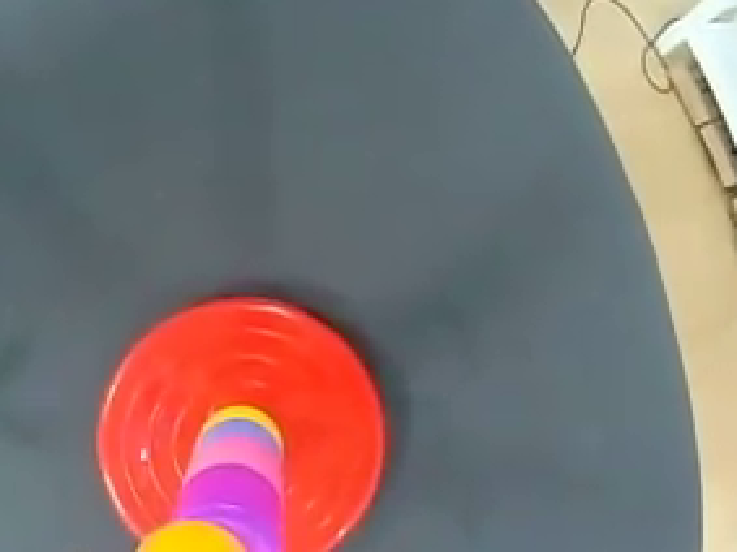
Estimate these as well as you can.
Determine whether the spot at (397, 350) is located at a distance greater than 62 centimeters from the camera.
(A) Yes
(B) No
Answer:
B
How far off is the spot at (11, 459) from whoever took this picture?
(A) 17 centimeters
(B) 28 centimeters
Answer:
B
From this vantage point, how far off is the spot at (381, 519)?
(A) 137 centimeters
(B) 32 centimeters
(C) 52 centimeters
(D) 84 centimeters
Answer:
B
Say the depth of the spot at (355, 123).
(A) 68 centimeters
(B) 35 centimeters
Answer:
B
